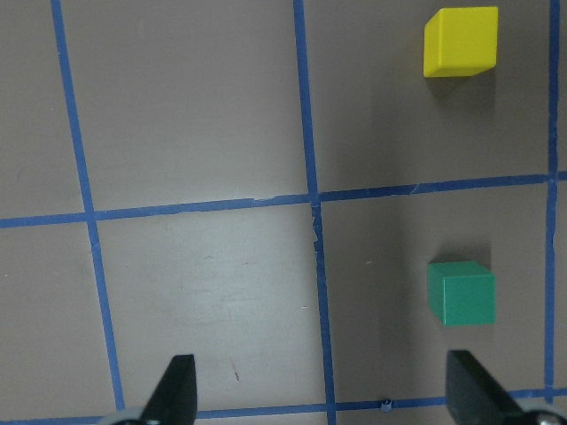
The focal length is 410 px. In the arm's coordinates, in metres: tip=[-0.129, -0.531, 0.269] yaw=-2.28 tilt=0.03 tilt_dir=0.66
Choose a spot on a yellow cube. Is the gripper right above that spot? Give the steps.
Yellow cube: pixel (462, 34)
Going straight down, the gripper lands at: (307, 240)
Gap right in the image ~ 0.135 m
Gap up in the image ~ 0.187 m
Image right, in the arm's axes = (cos(yaw), sin(yaw)) = (cos(-2.28), sin(-2.28)) = (-0.651, -0.759)
Image up, in the arm's axes = (-sin(yaw), cos(yaw)) = (0.759, -0.651)
Move = gap right * image right + gap up * image up = 0.135 * (-0.651, -0.759) + 0.187 * (0.759, -0.651) = (0.054, -0.224) m
New position = tip + move = (-0.129, -0.531) + (0.054, -0.224) = (-0.075, -0.755) m
Distance to move = sqrt(0.054**2 + (-0.224)**2) = 0.230 m
Lined up (within 0.02 m)? 0.230 >= 0.02, so no
